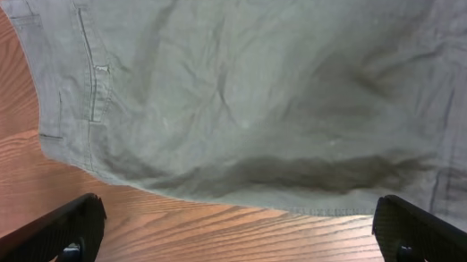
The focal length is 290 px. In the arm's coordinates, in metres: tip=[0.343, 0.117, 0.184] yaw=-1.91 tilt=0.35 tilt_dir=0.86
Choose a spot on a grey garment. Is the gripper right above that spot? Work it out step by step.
Grey garment: at (290, 77)
Where the gripper would land: (306, 82)
Offset right in the image ~ -0.016 m
Offset up in the image ~ 0.003 m
Image right, in the arm's axes = (cos(yaw), sin(yaw)) = (cos(-1.91), sin(-1.91)) = (-0.333, -0.943)
Image up, in the arm's axes = (-sin(yaw), cos(yaw)) = (0.943, -0.333)
Move = offset right * image right + offset up * image up = -0.016 * (-0.333, -0.943) + 0.003 * (0.943, -0.333) = (0.008, 0.014) m
New position = tip + move = (0.343, 0.117) + (0.008, 0.014) = (0.351, 0.131) m
Length of the move = sqrt(0.008**2 + 0.014**2) = 0.016 m
Lined up (within 0.02 m)? 0.016 < 0.02, so yes
